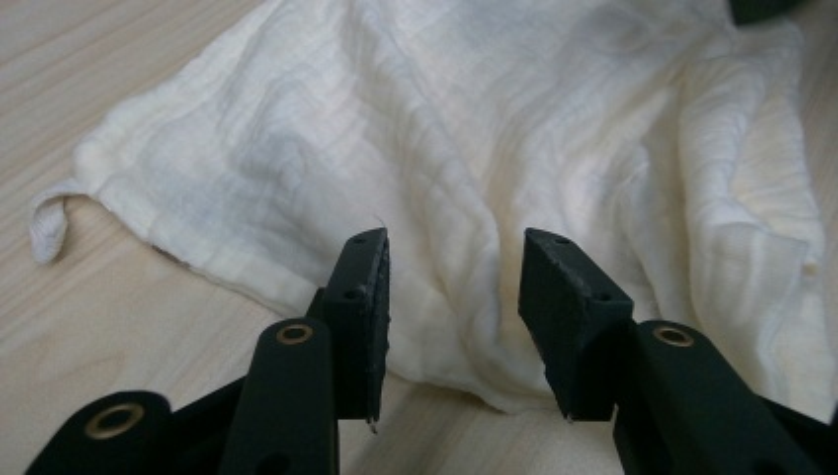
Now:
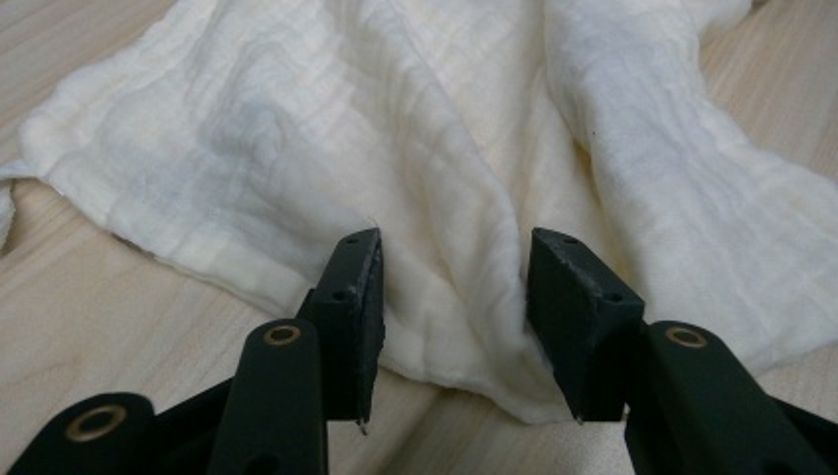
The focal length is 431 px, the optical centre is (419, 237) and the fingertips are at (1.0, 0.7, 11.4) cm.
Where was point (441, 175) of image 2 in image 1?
[439, 203]
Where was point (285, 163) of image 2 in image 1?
[307, 188]
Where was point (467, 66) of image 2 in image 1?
[467, 105]
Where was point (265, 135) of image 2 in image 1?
[290, 163]
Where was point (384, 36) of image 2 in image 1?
[394, 80]
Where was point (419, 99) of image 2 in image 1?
[423, 137]
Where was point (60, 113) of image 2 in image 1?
[108, 139]
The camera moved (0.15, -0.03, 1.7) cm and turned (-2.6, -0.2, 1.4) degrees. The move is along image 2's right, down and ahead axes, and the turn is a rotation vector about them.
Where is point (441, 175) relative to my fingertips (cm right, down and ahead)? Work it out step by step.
In image 1: (439, 203)
Lens distortion: small
Without the rotation = (439, 203) rotated by (2.6, 0.2, -1.4) degrees = (440, 183)
Parallax in y = 183 - 175 = 8 px, too small to triangulate
Estimated depth ~ 10.3 cm
Right of the camera = (x - centre x) * depth / focal length = (441 - 419) * 10.3 / 431 = 0.5 cm
Down from the camera = (y - centre y) * depth / focal length = (175 - 237) * 10.3 / 431 = -1.5 cm
From the fingertips = (right, down, depth) - fingertips = (0.5, -1.5, 10.3) - (1.0, 0.7, 11.4) = (-0.5, -2.2, -1.1) cm
Would the fingertips close on that exact spot? no
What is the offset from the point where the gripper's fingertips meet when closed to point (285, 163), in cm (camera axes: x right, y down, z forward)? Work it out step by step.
In image 1: (307, 188)
Lens distortion: small
Without the rotation = (307, 188) rotated by (2.6, 0.2, -1.4) degrees = (307, 171)
Parallax in x = 307 - 285 = 22 px
Pixels from centre = 307 - 419 = -112 px
Depth = (focal length * move right - pixels from centre * move ahead) / parallax = (431 * 0.15 - (-112) * 1.7) / 22 = (64.65 - (-190.4)) / 22 = 255.05 / 22 = 11.6 cm
Right of the camera = (x - centre x) * depth / focal length = (285 - 419) * 11.6 / 431 = -3.6 cm
Down from the camera = (y - centre y) * depth / focal length = (163 - 237) * 11.6 / 431 = -2.0 cm
From the fingertips = (right, down, depth) - fingertips = (-3.6, -2.0, 11.6) - (1.0, 0.7, 11.4) = (-4.6, -2.7, 0.2) cm
Would the fingertips close on that exact spot? no
